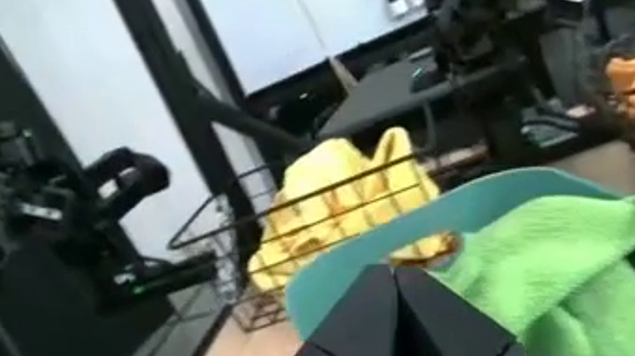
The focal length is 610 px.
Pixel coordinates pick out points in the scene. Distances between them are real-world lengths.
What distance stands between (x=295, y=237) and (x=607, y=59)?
365 mm

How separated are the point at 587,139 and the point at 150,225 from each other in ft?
11.094

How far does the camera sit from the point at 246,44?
3768 mm

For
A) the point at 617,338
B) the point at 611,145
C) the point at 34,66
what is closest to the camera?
the point at 617,338

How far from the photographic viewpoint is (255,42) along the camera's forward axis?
3.754m

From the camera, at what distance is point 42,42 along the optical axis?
3.324 m

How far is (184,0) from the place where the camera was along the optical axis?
379.3 cm

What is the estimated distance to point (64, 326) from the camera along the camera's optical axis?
2.904 m

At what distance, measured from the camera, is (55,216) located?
2.650ft

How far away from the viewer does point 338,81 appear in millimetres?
3687

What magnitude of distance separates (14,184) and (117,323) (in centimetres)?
264.6

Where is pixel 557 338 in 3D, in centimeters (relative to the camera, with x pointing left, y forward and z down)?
(-9.8, 24.3, 6.6)

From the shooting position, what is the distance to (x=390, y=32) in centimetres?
359.6

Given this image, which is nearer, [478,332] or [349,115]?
[478,332]

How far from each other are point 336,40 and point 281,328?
10.509 feet

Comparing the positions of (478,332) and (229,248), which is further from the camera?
(229,248)

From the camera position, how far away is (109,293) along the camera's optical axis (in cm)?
91.9

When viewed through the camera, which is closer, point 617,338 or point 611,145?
point 617,338

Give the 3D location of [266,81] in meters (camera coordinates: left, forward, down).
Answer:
(0.308, 3.798, -0.597)

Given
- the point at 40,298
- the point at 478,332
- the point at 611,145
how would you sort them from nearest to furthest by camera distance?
the point at 478,332 < the point at 611,145 < the point at 40,298

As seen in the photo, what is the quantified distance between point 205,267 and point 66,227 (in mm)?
198

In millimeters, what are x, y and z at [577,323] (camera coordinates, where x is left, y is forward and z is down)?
(-107, 243, 60)

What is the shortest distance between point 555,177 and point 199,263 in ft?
2.092
